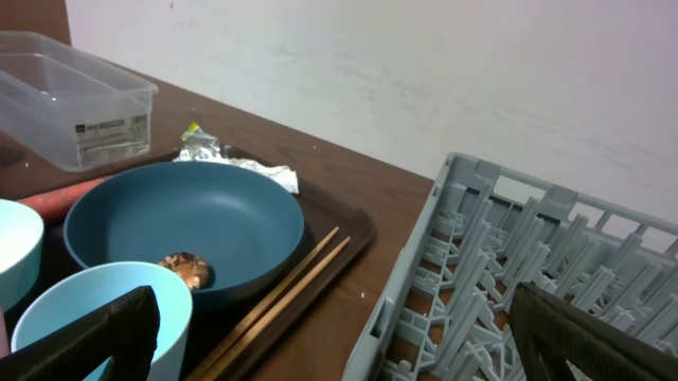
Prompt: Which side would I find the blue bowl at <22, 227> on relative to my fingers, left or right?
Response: left

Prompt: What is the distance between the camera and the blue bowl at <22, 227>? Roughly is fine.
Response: 27 centimeters

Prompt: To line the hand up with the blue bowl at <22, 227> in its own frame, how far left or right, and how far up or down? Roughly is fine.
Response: left 25 centimeters, down 7 centimeters

